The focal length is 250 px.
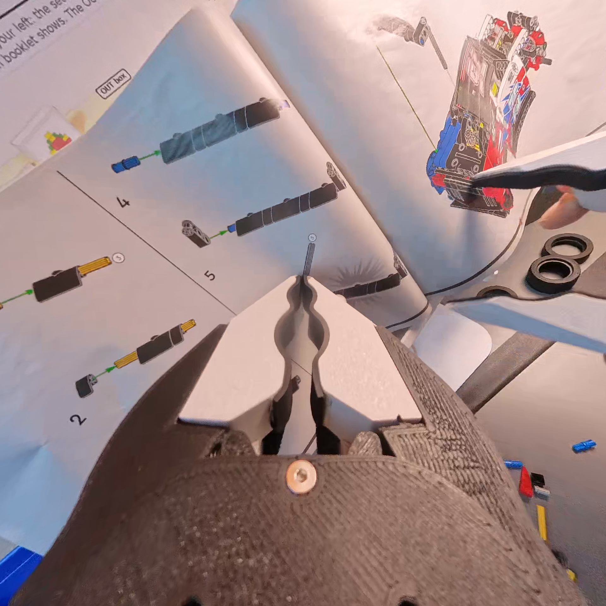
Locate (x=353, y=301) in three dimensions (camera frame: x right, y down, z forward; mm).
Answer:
(32, -1, 160)

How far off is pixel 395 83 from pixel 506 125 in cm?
8.8

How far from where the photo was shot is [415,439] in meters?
0.06

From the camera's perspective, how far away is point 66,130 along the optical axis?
10.6 cm

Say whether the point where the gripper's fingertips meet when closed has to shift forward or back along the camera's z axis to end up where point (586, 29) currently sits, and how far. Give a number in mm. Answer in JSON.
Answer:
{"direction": "forward", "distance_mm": 28}

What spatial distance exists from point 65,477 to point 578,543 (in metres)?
0.36

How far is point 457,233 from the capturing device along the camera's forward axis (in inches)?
6.11

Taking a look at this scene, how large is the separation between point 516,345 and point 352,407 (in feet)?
1.05

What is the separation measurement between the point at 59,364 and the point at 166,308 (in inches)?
2.02

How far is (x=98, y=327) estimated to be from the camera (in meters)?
0.12

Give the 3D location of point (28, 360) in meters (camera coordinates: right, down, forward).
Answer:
(-0.122, 0.026, 0.114)

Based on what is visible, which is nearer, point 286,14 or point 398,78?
point 286,14

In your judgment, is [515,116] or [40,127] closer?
[40,127]

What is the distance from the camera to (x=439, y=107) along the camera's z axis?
14.4 cm

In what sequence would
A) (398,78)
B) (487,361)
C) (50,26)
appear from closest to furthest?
(50,26) < (398,78) < (487,361)

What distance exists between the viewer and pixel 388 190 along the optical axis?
147 millimetres

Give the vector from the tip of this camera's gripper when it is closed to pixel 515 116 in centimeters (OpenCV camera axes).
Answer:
(14.2, -11.0, 1.7)

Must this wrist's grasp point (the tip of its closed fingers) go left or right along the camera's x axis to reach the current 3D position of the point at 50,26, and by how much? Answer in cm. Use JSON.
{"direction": "left", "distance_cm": 10.2}

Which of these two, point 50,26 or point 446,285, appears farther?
point 446,285

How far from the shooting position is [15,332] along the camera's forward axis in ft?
0.36

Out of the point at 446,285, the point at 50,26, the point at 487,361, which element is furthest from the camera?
the point at 487,361

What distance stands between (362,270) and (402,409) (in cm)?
9.5

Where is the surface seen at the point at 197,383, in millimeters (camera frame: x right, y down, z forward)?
(-30, 23, 73)

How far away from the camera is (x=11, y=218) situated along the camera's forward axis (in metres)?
0.10

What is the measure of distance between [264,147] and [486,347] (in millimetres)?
319

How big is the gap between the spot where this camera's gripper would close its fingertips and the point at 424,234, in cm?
7.9

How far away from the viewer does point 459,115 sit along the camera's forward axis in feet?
0.49
